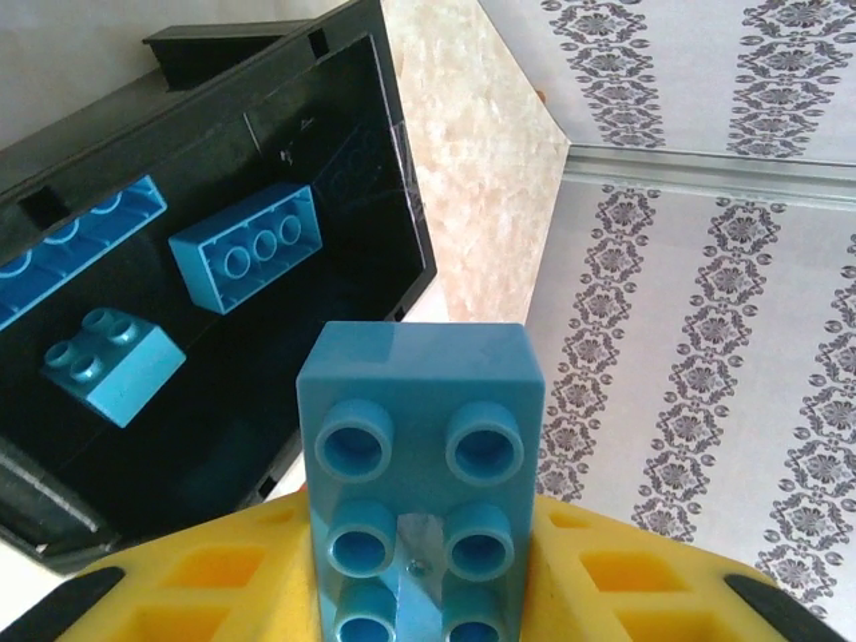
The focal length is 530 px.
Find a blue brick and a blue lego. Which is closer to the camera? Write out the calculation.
Blue brick: pixel (121, 360), depth ≈ 17.2 cm
Blue lego: pixel (420, 413), depth ≈ 6.8 cm
Comparison: 6.8 < 17.2
Closer to the camera: blue lego
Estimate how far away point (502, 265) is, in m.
0.537
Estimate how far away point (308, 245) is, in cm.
24.8
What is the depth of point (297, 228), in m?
0.237
